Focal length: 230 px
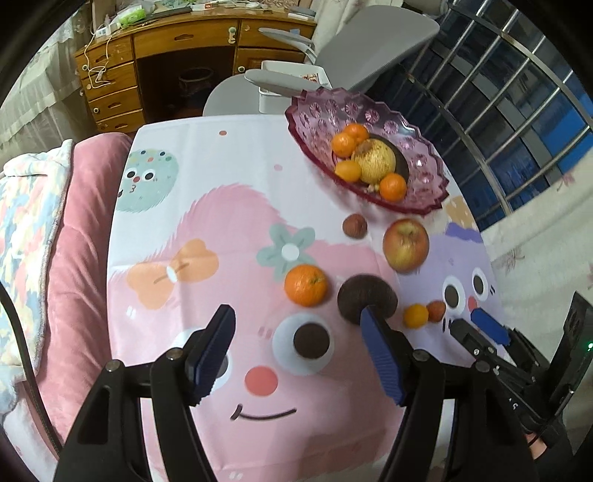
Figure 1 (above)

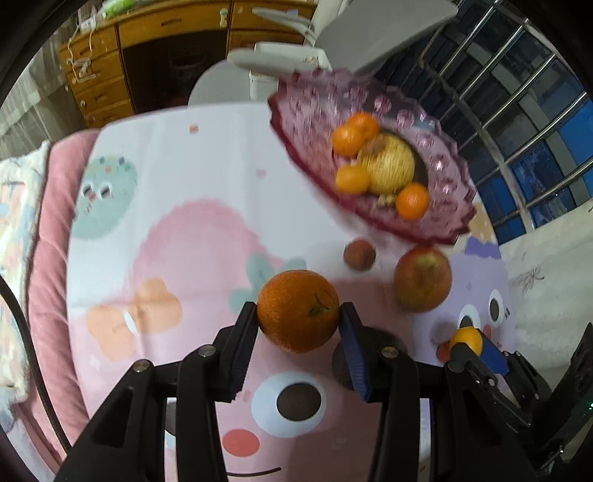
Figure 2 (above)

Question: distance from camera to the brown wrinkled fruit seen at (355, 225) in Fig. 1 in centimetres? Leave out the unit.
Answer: 27.0

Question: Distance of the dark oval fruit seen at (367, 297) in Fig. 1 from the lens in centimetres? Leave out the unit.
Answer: 21.0

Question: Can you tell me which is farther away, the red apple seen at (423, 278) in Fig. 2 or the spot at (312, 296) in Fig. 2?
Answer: red apple seen at (423, 278) in Fig. 2

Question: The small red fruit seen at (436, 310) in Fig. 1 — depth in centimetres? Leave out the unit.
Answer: 25.5

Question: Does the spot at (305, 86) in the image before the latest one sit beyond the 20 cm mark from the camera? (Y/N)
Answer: Y.

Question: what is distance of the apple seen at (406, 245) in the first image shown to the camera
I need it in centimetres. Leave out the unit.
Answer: 24.7

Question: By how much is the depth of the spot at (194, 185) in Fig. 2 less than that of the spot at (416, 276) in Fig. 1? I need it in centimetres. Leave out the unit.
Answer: 8.1

